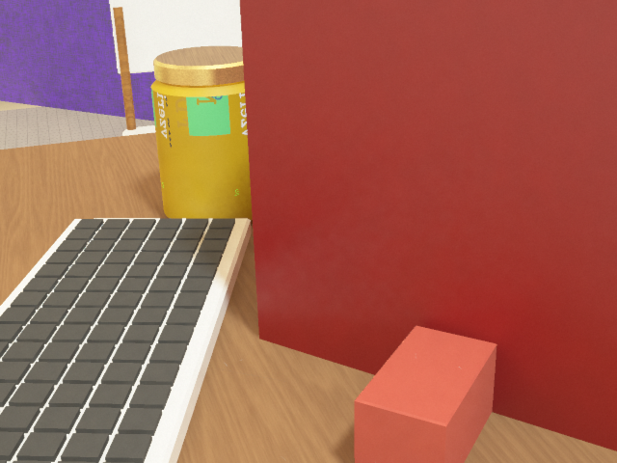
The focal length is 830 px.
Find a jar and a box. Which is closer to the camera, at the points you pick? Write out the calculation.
Jar: pixel (202, 133), depth ≈ 57.4 cm
Box: pixel (426, 400), depth ≈ 33.8 cm
Comparison: 33.8 < 57.4
Answer: box
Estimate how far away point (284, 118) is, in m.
0.401
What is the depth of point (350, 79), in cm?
37.3
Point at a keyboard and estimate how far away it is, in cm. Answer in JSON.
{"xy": [115, 339], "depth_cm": 43.4}
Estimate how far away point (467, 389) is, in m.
0.346
